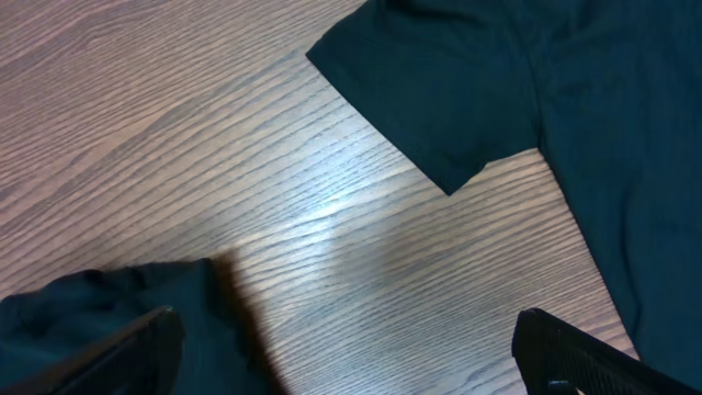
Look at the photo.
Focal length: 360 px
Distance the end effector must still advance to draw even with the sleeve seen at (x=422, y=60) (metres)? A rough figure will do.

Looks like 0.22 m.

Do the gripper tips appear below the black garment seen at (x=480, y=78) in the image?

Yes.

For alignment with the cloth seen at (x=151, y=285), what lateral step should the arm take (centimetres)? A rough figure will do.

15 cm left.

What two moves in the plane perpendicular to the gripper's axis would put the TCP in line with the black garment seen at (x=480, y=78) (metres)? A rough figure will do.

Move the gripper 0.10 m right and 0.04 m up.

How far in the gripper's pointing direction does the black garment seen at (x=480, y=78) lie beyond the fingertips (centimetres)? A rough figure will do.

It's 21 cm.

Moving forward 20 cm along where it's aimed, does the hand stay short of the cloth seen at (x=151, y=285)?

No

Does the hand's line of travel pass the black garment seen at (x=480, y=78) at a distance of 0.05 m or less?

No

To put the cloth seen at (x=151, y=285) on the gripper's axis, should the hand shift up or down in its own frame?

In the gripper's frame, pointing straight at the cloth seen at (x=151, y=285) requires the gripper to move down.

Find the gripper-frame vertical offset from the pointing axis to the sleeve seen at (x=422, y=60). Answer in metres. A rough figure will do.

The TCP, moving up or down in gripper coordinates to center on the sleeve seen at (x=422, y=60), needs to go 0.05 m up.

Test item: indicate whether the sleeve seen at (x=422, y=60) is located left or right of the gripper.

Hmm, right.

